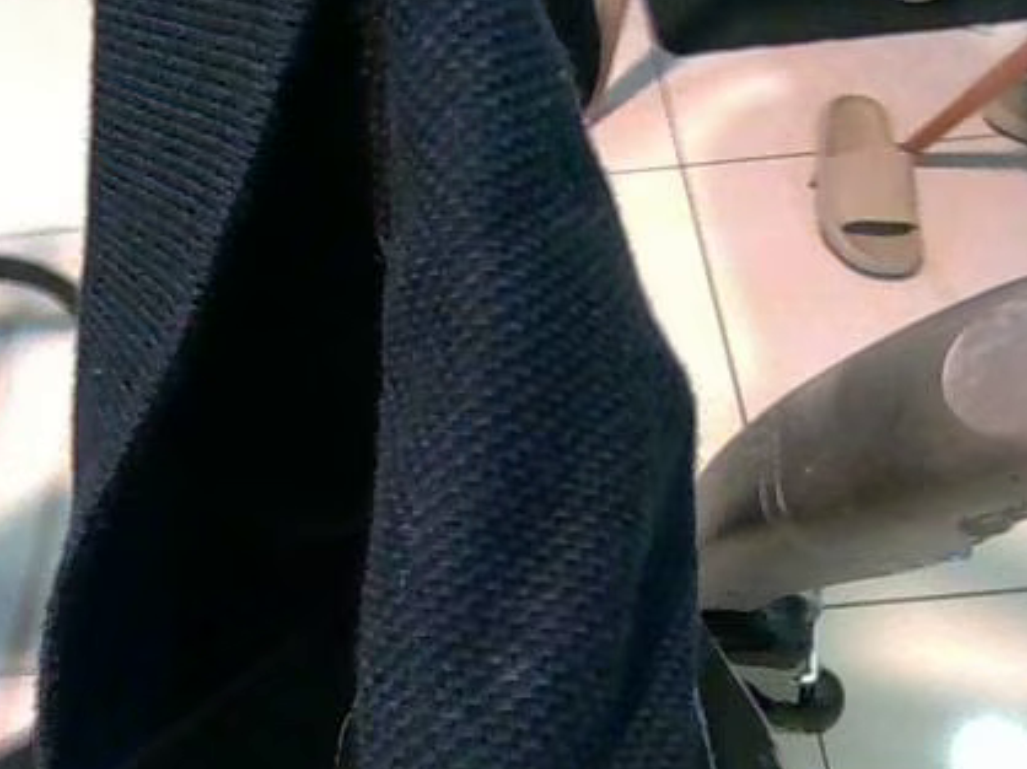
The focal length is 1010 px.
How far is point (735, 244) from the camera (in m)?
1.097
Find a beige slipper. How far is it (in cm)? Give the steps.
Location: (863, 178)
Opposite edges: (817, 191), (912, 183)
Span in the image = sqrt((912 - 817)^2 + (191 - 183)^2) = 95 px
True span: about 9.9 cm
Depth = focal length * true span / span in the image = 1010 * 9.9 / 95 = 105.3 cm
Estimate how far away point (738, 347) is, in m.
1.025
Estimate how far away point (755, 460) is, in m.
0.467
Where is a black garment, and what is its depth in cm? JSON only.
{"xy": [384, 406], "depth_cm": 6.3}
